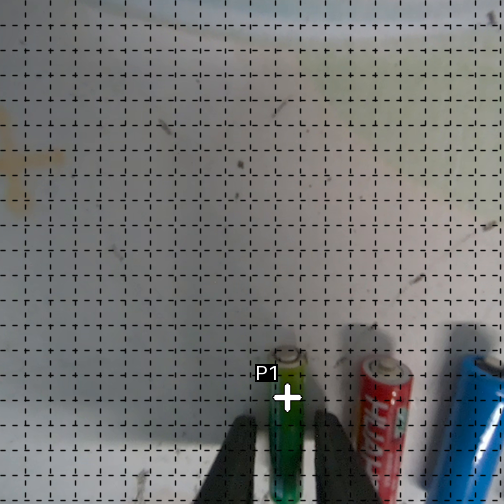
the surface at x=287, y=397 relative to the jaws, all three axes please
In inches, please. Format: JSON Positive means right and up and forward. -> {"right_in": 0.0, "up_in": 0.5, "forward_in": -0.2}
